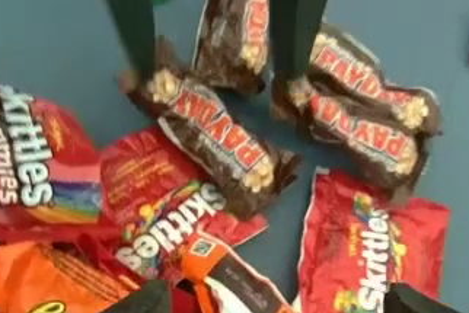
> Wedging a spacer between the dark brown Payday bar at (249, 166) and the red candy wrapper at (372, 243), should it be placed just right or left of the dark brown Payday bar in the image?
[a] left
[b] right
b
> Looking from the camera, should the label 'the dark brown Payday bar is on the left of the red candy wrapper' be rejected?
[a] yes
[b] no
b
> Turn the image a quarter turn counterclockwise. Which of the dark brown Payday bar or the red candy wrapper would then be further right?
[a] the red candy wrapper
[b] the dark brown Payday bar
a
